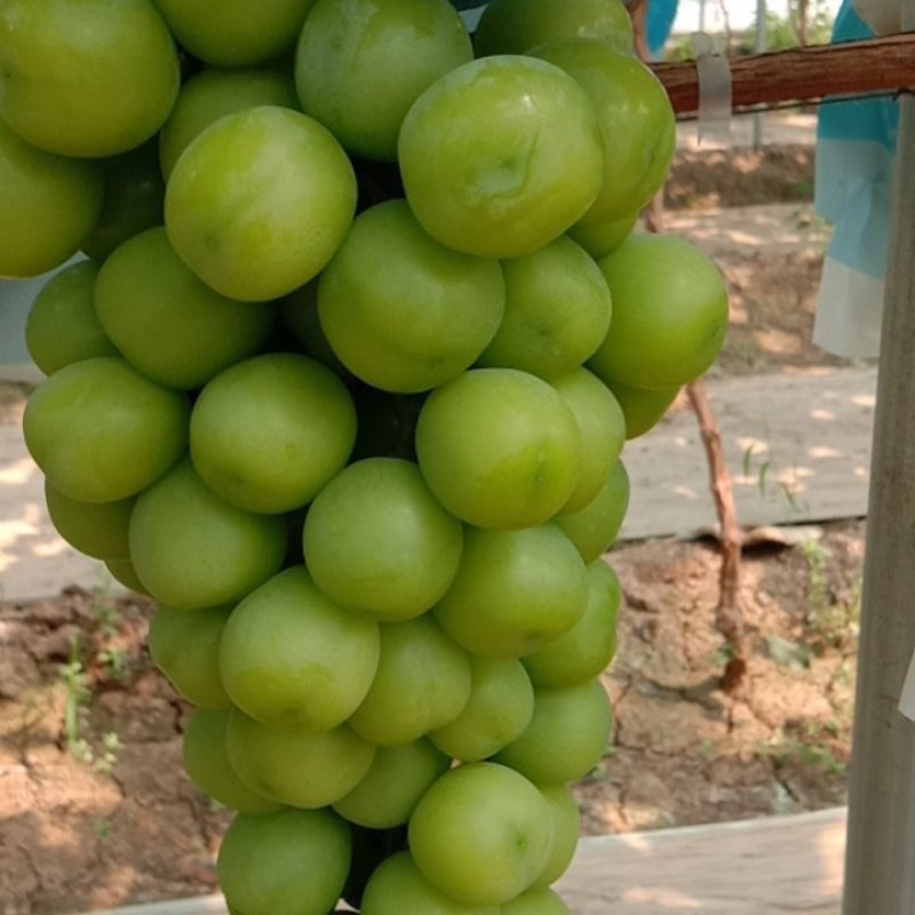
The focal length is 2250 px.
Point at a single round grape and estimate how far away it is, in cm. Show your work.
Position in the image: (501, 156)
Endpoints: (416, 217), (586, 96)
Size in pixels = √((586 - 416)² + (217 - 96)²) = 209 px
Real size ≈ 2.7 cm
Depth = focal length · real size / size in pixels = 2250 · 2.7 / 209 = 29.1 cm
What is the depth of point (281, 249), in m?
0.295
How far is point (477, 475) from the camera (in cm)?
30.0
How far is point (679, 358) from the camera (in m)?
0.316
